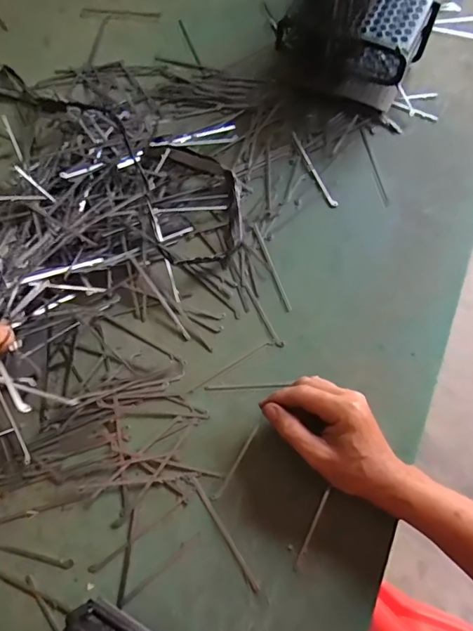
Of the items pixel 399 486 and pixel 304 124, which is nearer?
pixel 399 486

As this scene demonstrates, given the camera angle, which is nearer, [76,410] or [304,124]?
[76,410]

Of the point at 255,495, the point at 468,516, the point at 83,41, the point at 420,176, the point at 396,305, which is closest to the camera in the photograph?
the point at 468,516

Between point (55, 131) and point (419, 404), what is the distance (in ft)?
1.674

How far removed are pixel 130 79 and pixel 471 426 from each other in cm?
97.7

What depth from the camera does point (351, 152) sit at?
0.554 meters

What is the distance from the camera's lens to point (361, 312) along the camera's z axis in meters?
0.478

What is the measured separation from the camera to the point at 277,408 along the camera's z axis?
1.326ft

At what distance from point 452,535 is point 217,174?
412mm

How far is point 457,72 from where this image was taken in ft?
1.935

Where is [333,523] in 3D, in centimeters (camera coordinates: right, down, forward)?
(8.6, 18.4, 41.6)

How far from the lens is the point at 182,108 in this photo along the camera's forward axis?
22.88 inches

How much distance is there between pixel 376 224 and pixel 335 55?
8.09 inches

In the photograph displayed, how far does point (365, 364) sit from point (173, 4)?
55.9cm

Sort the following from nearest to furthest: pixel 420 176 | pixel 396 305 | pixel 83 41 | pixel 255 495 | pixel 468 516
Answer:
pixel 468 516 → pixel 255 495 → pixel 396 305 → pixel 420 176 → pixel 83 41

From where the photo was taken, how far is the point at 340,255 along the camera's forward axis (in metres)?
0.508

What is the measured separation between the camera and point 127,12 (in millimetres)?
651

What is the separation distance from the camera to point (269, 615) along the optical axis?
393 millimetres

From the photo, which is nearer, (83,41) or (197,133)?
(197,133)

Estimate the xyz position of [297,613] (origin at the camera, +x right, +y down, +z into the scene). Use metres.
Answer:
(0.051, 0.248, 0.392)

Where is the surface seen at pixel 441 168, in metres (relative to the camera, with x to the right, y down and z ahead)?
(0.242, -0.172, 0.554)

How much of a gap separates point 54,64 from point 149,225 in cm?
30.2

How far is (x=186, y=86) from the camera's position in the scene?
595mm
